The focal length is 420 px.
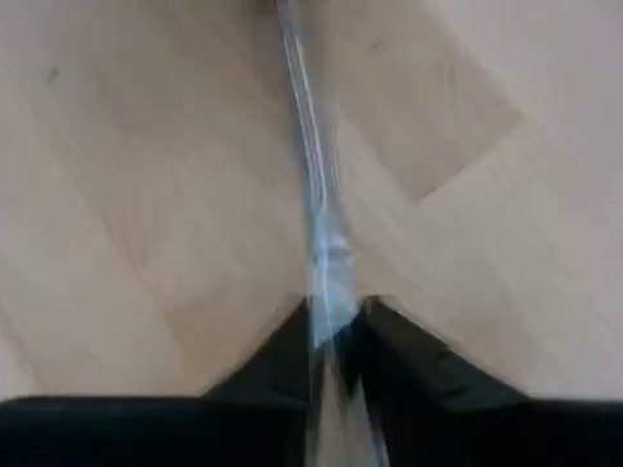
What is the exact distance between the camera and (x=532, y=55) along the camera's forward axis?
0.15 meters

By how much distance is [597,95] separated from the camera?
0.15 metres

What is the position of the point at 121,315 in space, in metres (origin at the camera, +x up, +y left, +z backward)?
(-0.029, 0.066, -0.142)

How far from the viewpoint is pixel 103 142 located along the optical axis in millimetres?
150

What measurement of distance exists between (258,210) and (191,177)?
0.03m

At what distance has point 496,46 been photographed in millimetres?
149

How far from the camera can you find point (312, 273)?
141 mm

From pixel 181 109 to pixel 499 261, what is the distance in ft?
0.40

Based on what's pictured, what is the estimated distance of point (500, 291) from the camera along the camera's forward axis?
140mm

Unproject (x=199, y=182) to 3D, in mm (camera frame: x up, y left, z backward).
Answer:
(18, 40, -147)

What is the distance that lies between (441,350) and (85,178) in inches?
5.30

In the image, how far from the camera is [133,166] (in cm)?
14.8

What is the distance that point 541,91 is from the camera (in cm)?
14.7

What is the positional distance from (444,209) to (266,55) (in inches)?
3.30

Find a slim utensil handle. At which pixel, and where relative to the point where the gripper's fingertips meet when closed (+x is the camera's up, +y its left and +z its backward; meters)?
(314,221), offset (0.023, 0.007, -0.034)
